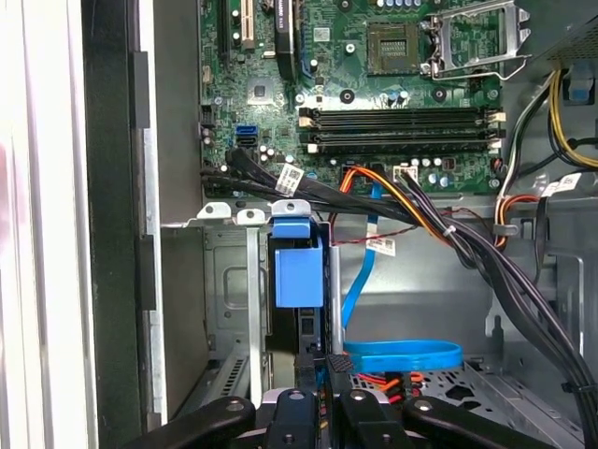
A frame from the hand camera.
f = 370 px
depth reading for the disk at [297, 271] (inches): 6.5
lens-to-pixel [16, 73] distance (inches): 12.9
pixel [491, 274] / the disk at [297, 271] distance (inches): 5.3
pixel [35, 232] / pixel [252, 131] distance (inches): 8.6
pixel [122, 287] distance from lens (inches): 5.9
